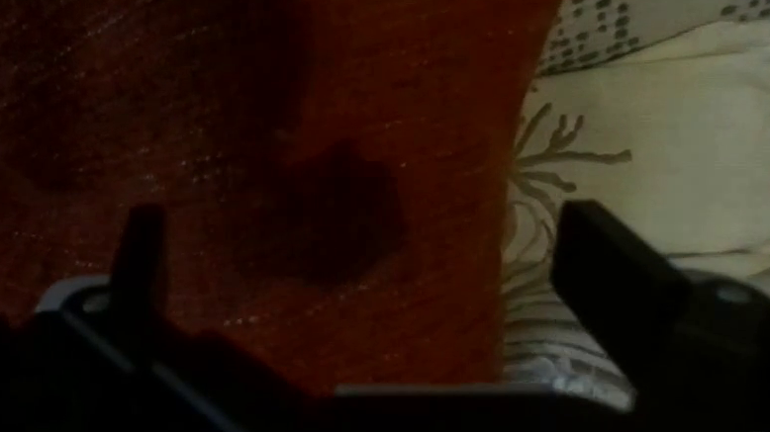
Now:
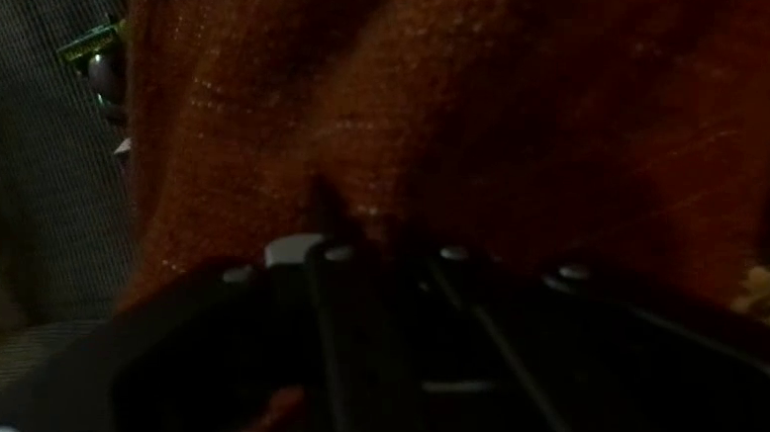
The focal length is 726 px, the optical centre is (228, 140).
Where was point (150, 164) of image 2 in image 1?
out of view
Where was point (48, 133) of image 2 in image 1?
out of view
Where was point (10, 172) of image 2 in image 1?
out of view
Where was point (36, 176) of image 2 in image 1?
out of view
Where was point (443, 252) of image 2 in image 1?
on the gripper
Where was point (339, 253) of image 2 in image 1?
on the gripper
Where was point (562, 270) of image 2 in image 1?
on the gripper
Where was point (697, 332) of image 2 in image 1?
on the gripper
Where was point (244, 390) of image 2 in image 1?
on the gripper
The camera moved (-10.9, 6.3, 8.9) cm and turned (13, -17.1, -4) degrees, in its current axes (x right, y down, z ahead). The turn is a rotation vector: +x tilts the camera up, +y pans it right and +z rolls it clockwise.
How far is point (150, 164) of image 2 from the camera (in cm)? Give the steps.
Same point in image 1: out of view, so can't triangulate
Depth ≈ 36.3 cm
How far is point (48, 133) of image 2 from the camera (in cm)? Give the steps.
Same point in image 1: out of view, so can't triangulate
Depth ≈ 61.5 cm
